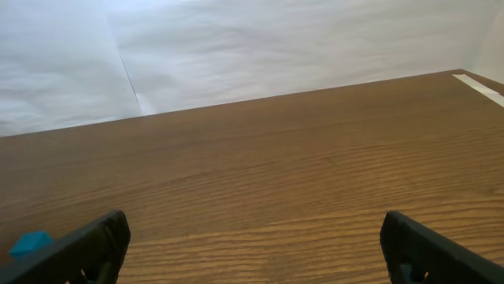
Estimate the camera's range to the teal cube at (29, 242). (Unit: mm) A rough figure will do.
302 millimetres
